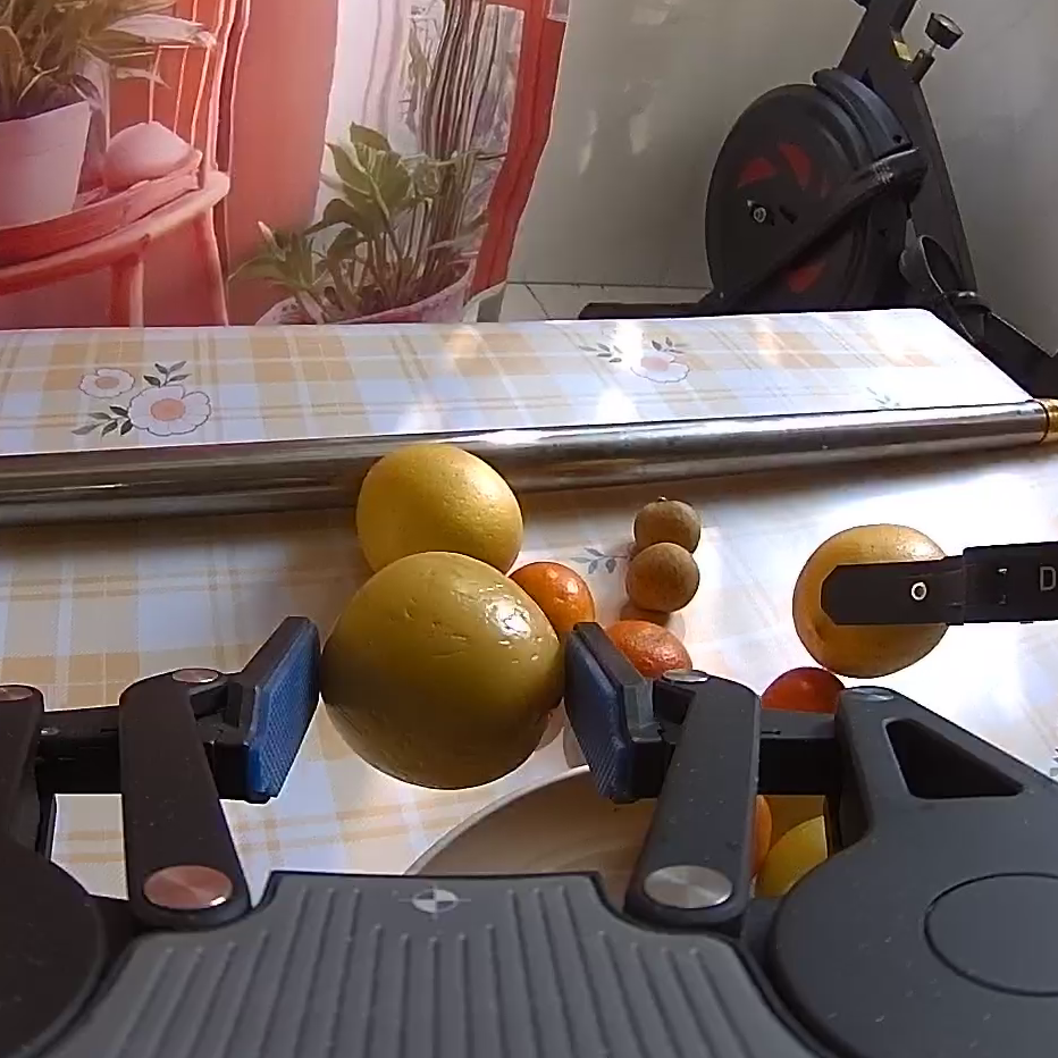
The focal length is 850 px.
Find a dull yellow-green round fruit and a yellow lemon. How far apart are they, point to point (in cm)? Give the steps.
Dull yellow-green round fruit: pixel (443, 660), depth ≈ 13.5 cm
Yellow lemon: pixel (847, 649), depth ≈ 24.7 cm
Offset in the image plane ≈ 13.6 cm
Depth offset = 24.7 - 13.5 = 11.2 cm
Total distance = √(offset in the image plane² + depth offset²) = √(13.6² + 11.2²) = 17.6 cm
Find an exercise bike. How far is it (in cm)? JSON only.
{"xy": [828, 203], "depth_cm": 115.1}
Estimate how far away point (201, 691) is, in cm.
10.0
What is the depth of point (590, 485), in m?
0.366
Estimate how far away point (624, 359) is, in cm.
48.2
